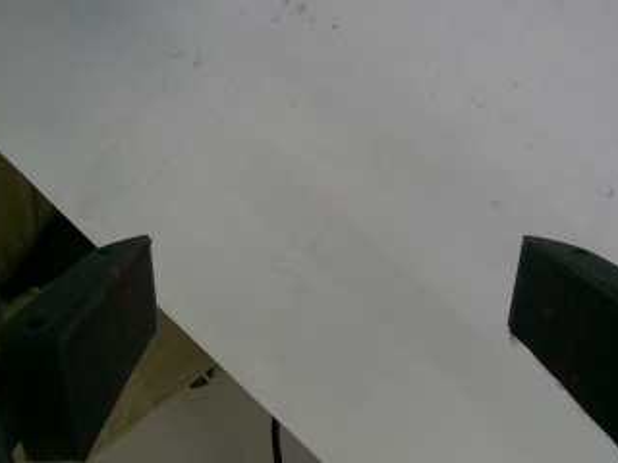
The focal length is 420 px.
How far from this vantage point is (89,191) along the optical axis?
30.1cm

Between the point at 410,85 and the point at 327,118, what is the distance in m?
0.060

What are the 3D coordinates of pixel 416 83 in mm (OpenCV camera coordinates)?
(72, -99, 285)

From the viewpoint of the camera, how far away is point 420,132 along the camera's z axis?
283 mm

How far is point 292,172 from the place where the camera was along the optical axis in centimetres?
28.8

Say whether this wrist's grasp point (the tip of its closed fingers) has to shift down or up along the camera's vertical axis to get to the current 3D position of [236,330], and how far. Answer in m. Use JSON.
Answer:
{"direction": "down", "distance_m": 0.062}

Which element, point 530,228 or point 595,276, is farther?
point 530,228

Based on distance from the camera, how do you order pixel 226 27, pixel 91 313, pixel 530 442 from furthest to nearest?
pixel 226 27, pixel 530 442, pixel 91 313

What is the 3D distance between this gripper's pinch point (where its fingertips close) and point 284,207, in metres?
0.178

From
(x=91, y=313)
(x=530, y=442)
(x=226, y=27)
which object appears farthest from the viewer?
(x=226, y=27)

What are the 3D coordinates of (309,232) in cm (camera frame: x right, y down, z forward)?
(0.0, 0.1, 28.5)

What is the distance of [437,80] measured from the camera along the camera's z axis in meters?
0.284

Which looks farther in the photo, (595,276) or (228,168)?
(228,168)

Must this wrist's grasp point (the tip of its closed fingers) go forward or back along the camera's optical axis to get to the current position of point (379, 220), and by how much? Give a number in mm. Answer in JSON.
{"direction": "forward", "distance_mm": 169}

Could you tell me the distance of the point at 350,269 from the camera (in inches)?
11.08

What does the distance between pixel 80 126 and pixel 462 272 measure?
0.955 ft

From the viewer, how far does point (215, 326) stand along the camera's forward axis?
287 millimetres

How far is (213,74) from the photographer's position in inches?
11.73

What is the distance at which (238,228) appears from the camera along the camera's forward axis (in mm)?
289

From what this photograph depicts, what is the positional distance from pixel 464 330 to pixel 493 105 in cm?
14.9

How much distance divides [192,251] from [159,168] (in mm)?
65

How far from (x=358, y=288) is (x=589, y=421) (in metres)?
0.163

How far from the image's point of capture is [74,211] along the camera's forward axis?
0.301 meters

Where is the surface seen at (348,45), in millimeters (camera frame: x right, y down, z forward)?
(27, -129, 290)

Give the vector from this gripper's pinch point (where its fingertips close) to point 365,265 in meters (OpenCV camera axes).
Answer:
(0.033, 0.016, 0.168)

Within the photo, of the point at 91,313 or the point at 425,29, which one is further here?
the point at 425,29

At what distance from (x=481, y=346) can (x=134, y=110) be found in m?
0.290
